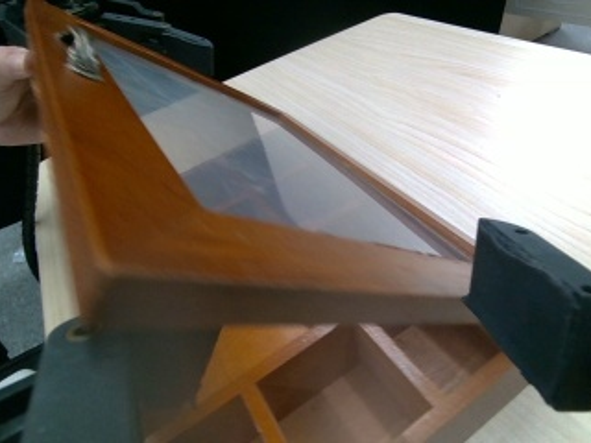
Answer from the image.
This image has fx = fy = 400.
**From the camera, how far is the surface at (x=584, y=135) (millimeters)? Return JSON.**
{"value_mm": 338}

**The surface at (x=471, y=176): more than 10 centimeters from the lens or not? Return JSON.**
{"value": true}

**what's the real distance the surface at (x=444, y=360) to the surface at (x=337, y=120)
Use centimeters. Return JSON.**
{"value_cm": 29.9}

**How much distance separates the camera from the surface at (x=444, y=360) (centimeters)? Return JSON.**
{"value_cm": 22.1}

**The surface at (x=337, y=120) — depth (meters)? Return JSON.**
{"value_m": 0.448}

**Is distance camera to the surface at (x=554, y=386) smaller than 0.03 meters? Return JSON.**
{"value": false}

